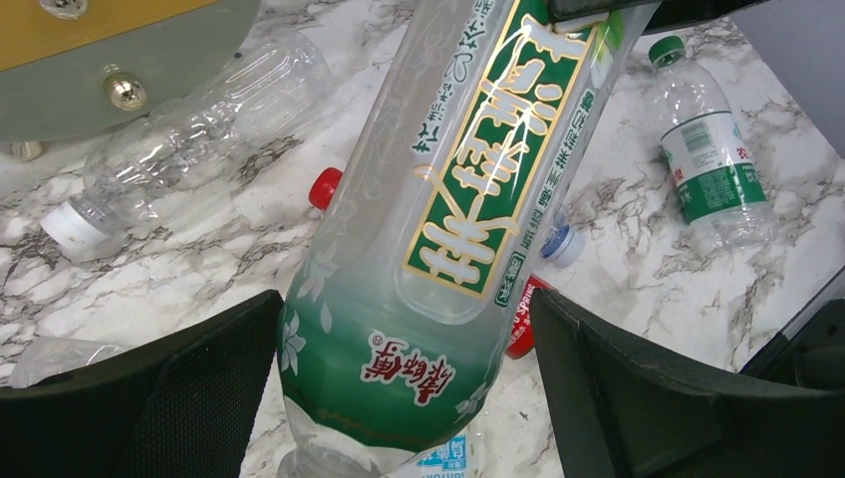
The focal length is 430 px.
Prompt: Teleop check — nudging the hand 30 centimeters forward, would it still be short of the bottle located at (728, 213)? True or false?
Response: False.

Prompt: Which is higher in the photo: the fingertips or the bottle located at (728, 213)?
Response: The bottle located at (728, 213).

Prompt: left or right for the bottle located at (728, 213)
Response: Right.

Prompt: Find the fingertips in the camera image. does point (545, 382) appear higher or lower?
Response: Lower.

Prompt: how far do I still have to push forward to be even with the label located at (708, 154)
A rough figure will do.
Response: ~23 centimeters.

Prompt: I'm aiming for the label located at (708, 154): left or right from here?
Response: Right.

